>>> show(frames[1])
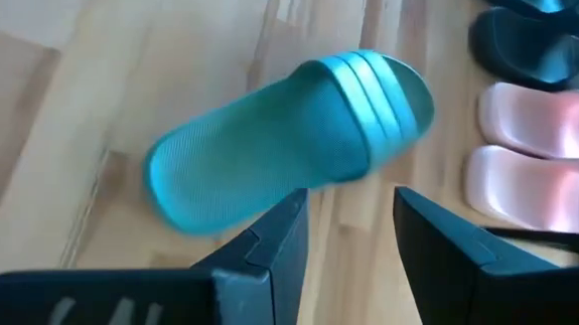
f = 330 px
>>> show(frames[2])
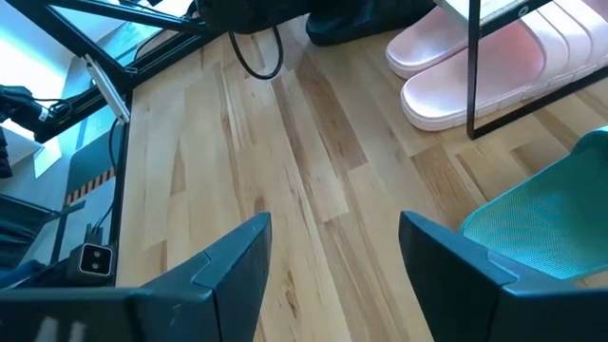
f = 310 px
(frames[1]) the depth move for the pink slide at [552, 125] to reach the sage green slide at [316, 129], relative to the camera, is closer
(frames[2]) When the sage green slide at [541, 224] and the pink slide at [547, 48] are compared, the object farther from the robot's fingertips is the pink slide.
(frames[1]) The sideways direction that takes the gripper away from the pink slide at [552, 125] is left.
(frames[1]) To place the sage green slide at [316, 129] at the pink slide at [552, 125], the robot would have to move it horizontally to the right in the image.
